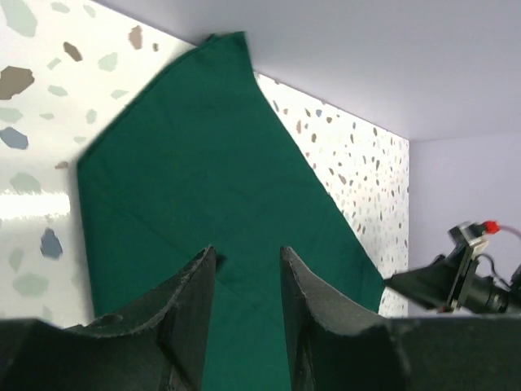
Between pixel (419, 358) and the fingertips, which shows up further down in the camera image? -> pixel (419, 358)
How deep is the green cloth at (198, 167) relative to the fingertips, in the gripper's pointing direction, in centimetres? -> 14.8 cm
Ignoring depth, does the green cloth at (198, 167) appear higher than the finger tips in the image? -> yes
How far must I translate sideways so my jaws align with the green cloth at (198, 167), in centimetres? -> left 5.7 cm
